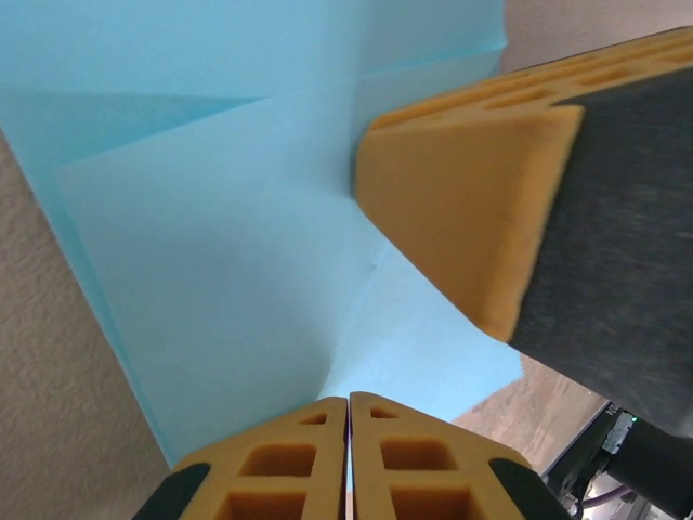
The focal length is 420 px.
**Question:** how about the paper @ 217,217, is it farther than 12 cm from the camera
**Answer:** No.

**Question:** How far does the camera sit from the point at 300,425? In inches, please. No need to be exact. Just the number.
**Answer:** 3

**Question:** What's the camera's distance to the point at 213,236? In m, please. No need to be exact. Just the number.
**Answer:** 0.07

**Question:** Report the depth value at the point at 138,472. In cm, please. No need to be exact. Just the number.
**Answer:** 8

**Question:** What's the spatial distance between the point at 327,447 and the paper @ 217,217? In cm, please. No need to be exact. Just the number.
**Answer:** 4

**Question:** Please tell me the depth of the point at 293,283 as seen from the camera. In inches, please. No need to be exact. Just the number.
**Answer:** 3

